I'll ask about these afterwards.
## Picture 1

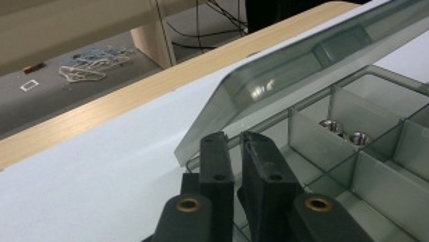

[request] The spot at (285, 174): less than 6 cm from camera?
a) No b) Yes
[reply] a
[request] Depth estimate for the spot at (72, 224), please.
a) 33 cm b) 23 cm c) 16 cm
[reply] b
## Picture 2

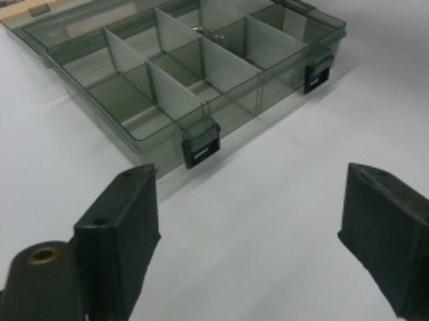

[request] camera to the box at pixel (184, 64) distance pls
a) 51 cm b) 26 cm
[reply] b
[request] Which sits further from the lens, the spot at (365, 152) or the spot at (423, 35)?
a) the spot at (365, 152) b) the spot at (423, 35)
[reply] b
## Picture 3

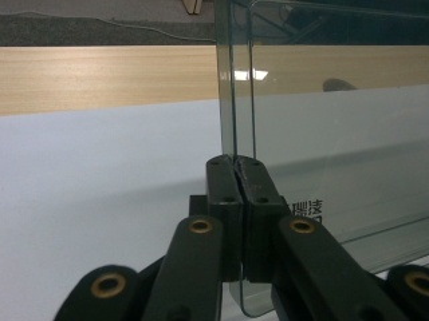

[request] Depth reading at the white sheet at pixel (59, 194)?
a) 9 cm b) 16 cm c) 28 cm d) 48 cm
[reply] b
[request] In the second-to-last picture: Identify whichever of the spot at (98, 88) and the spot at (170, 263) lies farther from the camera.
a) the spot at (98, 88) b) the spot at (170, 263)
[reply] a
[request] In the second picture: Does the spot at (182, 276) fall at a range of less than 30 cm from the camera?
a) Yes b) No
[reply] a
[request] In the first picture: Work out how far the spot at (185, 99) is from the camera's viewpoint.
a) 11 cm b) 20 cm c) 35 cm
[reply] c
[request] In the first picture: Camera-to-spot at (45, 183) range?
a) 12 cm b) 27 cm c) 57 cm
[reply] b
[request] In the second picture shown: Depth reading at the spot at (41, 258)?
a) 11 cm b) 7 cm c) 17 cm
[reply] b
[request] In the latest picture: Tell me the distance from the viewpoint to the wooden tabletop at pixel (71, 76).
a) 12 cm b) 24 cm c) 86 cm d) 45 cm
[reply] b
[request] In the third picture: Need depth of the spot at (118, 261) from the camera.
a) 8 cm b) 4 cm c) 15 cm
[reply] c
